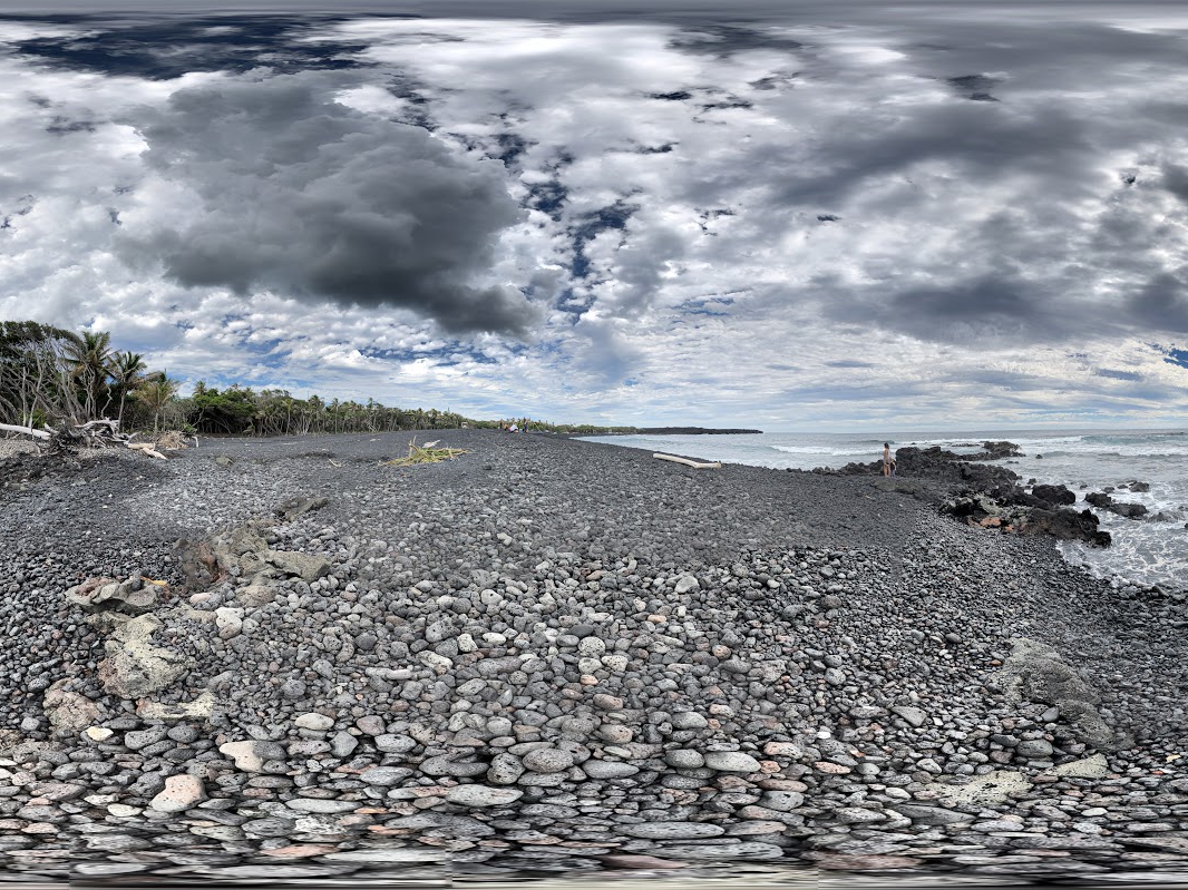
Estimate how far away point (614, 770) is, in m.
4.05
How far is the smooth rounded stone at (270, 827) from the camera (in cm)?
313.3
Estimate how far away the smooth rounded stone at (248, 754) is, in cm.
411.3
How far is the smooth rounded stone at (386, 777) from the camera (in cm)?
389.6
